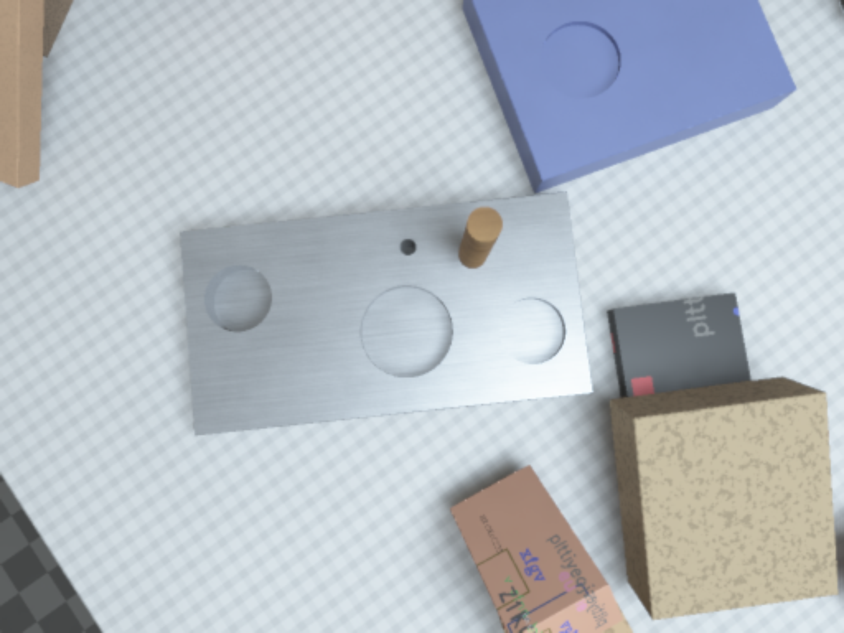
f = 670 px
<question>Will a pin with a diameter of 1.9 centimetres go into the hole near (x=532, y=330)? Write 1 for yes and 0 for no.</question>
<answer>1</answer>
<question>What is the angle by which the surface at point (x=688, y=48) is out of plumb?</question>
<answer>Approx. 90 degrees</answer>
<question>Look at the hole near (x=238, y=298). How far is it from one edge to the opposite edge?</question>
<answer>Approx. 3.3 centimetres</answer>
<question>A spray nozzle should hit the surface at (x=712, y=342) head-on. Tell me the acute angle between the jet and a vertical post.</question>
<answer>Approx. 0 degrees</answer>
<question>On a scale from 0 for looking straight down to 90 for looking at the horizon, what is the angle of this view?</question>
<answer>Approx. 5 degrees</answer>
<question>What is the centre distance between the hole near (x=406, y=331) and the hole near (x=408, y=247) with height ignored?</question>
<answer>Approx. 4.1 centimetres</answer>
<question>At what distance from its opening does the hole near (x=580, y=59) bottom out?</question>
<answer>Approx. 0.4 centimetres</answer>
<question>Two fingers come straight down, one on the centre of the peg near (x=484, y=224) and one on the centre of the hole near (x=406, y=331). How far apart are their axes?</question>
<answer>Approx. 4.9 centimetres</answer>
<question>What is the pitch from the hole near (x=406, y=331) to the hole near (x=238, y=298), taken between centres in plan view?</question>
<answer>Approx. 8.3 centimetres</answer>
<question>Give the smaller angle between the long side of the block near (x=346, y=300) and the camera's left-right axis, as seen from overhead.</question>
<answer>Approx. 6 degrees</answer>
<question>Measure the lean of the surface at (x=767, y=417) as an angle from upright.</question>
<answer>Approx. 78 degrees</answer>
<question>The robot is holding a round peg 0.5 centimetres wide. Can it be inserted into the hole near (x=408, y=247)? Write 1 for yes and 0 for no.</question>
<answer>1</answer>
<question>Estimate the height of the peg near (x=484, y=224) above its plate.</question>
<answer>Approx. 6.3 centimetres</answer>
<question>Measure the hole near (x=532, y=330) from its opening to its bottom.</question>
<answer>Approx. 0.6 centimetres</answer>
